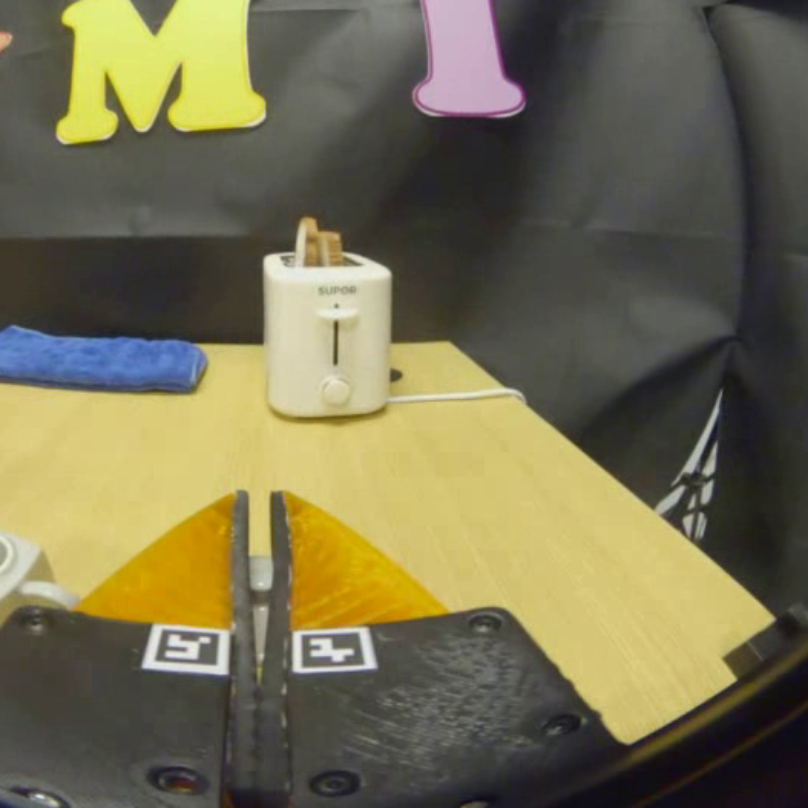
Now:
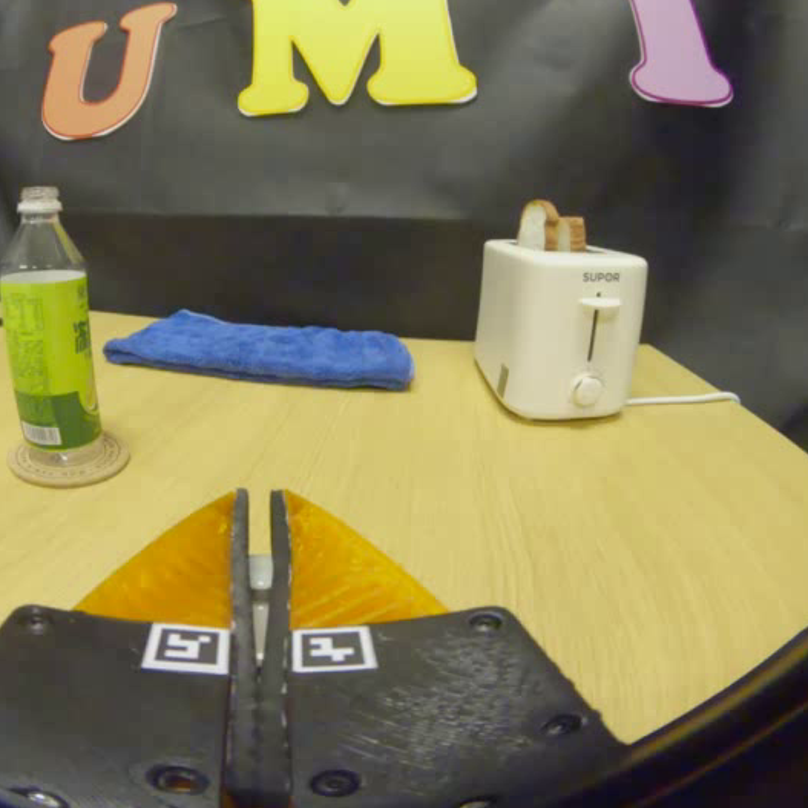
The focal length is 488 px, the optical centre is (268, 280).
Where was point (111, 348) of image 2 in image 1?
out of view
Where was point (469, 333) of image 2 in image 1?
[260, 338]
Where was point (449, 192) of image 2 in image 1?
[236, 211]
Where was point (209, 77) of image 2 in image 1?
[34, 106]
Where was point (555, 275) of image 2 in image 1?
[296, 290]
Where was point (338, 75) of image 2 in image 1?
[143, 104]
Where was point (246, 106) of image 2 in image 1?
[62, 134]
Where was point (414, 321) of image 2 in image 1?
[218, 327]
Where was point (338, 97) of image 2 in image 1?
[142, 124]
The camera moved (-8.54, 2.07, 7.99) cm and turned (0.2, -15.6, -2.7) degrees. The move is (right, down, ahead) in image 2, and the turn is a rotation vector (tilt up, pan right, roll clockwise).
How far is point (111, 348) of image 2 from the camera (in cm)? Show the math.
Match in image 1: out of view, so can't triangulate
Depth by eye ≈ 53.8 cm
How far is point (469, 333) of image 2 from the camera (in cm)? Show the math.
Match in image 1: (260, 338)
Lens distortion: too large to triangulate
Depth by eye ≈ 61.5 cm
